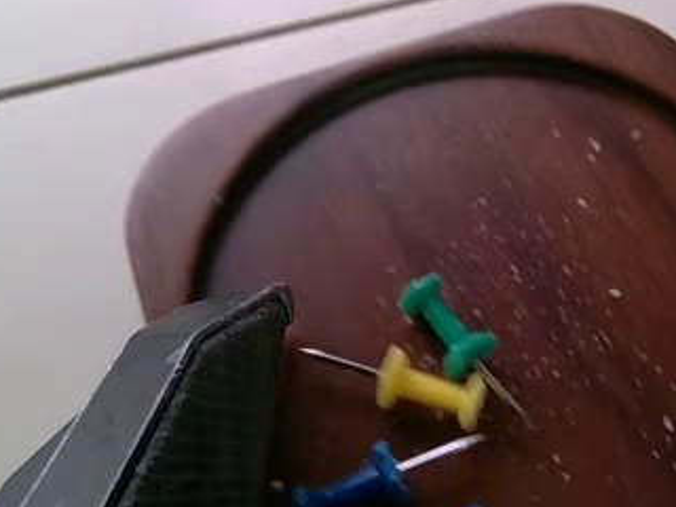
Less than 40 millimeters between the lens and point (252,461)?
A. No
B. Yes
A
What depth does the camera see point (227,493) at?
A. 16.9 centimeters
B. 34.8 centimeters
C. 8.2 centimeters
C
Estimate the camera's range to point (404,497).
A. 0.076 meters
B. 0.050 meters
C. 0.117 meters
C
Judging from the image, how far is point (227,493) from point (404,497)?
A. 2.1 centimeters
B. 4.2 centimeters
B
